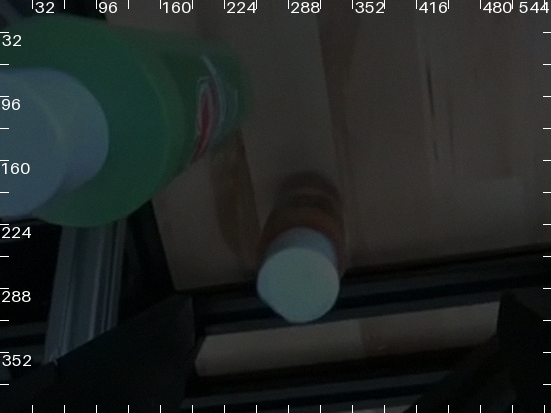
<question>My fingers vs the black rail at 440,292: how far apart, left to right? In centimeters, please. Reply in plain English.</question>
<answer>Should be 5.4 cm right.</answer>
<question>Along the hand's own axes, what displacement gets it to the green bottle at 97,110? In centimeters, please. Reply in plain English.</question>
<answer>You'd move 5.6 cm left, 4.2 cm up and 1.7 cm forward.</answer>
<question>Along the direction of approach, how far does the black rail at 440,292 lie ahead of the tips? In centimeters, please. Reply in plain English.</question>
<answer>13.8 cm more.</answer>
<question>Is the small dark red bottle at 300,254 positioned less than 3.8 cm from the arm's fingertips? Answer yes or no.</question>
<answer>No.</answer>
